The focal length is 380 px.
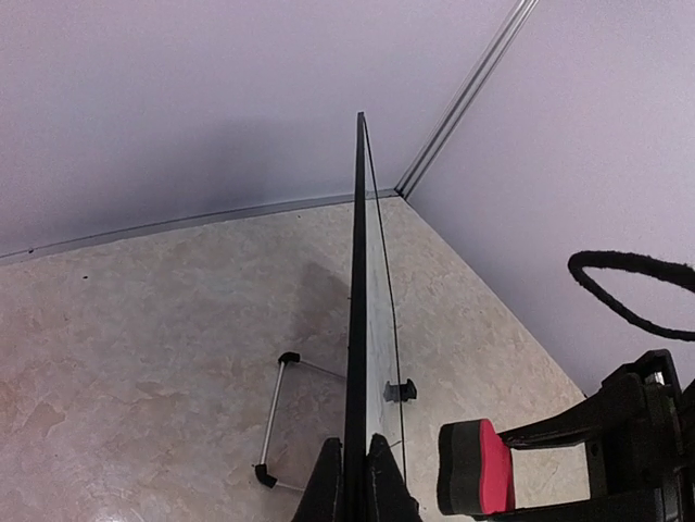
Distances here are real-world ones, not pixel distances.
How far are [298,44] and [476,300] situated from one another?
1.789 ft

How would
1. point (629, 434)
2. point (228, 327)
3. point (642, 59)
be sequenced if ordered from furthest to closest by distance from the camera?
point (642, 59)
point (228, 327)
point (629, 434)

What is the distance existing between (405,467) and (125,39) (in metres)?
0.538

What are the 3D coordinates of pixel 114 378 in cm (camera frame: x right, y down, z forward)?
(-22.6, 11.3, 31.1)

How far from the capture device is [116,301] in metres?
0.368

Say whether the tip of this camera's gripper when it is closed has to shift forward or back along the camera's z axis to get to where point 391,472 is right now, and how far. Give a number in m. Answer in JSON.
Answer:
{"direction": "back", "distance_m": 0.020}

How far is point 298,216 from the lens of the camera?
2.075ft

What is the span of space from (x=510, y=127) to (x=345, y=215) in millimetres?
405

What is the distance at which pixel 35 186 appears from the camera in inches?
12.52

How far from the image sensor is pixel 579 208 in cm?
67.2

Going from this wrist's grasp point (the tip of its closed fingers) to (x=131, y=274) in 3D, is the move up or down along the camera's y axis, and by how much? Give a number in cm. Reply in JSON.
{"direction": "up", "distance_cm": 3.6}

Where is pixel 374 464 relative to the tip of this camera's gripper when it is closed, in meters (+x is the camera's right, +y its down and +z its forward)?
(0.004, -0.005, -0.017)

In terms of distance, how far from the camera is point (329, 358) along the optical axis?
0.458 m

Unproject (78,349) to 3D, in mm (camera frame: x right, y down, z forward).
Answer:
(-268, 87, 309)

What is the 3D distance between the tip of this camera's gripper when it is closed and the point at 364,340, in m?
0.040

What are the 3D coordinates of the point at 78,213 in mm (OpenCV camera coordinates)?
(-330, -59, 387)

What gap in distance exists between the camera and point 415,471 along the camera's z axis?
0.391 metres

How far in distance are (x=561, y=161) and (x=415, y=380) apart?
0.530 metres

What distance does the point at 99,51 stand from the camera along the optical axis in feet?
0.900

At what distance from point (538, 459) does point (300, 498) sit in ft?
1.244

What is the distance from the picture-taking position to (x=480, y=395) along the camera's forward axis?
0.529 metres

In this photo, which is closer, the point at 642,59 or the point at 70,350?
the point at 70,350

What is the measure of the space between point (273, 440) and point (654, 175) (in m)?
0.763

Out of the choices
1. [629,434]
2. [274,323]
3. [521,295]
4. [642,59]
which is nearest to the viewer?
[629,434]

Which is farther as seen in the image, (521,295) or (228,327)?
(521,295)

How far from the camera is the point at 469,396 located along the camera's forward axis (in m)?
0.519

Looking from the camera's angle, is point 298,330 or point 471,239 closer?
point 298,330
